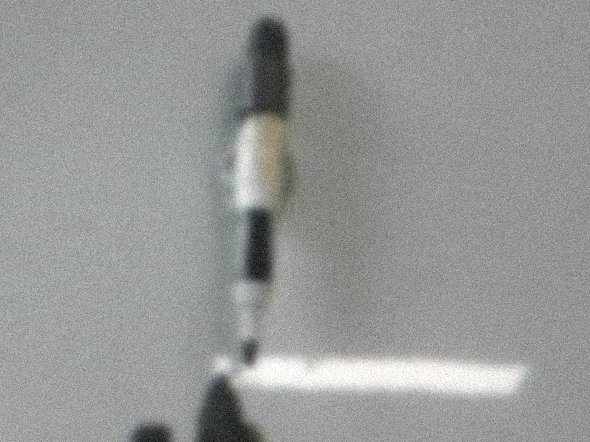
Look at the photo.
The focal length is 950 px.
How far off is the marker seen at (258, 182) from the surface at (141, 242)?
2.1 inches
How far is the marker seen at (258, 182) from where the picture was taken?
14.1 inches
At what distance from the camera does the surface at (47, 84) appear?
15.1 inches
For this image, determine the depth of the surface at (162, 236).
14.7 inches
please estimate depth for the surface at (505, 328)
15.1 inches
